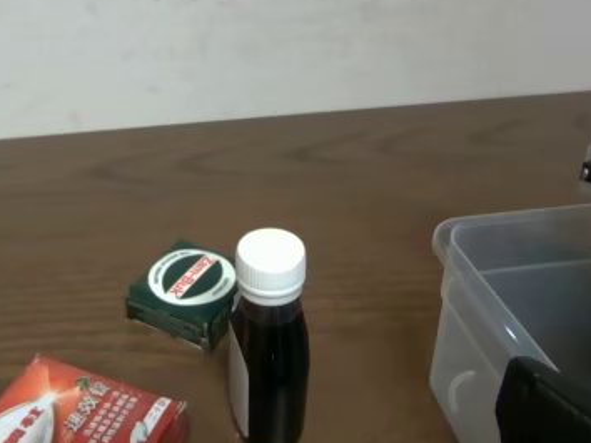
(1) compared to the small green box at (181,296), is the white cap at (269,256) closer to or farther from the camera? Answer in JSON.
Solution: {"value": "closer"}
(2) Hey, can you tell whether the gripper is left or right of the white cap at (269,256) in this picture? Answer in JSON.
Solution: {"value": "left"}
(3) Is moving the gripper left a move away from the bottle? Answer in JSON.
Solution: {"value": true}
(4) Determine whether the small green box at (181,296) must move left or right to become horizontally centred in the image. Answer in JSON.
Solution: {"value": "right"}
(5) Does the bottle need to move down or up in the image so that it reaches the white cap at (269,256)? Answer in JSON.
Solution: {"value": "up"}
